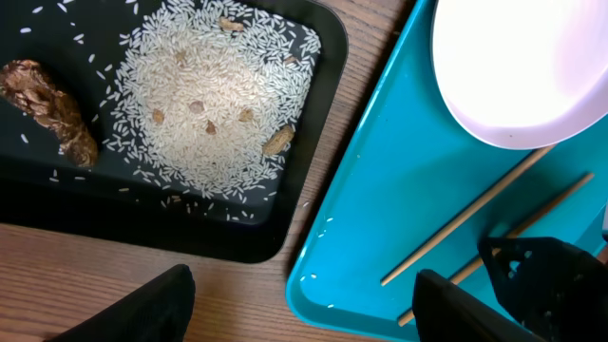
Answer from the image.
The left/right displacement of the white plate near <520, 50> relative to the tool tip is 16.9 cm to the right.
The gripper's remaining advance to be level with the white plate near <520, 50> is 18.7 cm.
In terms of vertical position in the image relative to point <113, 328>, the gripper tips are further up.
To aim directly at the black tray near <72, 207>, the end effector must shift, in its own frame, down.
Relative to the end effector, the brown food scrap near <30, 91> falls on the left.
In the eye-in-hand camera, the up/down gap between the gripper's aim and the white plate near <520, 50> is 5.2 cm up.
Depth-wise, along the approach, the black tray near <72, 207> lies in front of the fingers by 12.5 cm.
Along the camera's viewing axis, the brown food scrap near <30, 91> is 18.7 cm out.
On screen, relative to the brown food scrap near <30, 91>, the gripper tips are lower.
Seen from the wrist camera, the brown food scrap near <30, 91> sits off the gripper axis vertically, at 3.4 cm up.
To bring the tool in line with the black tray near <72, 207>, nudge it left.
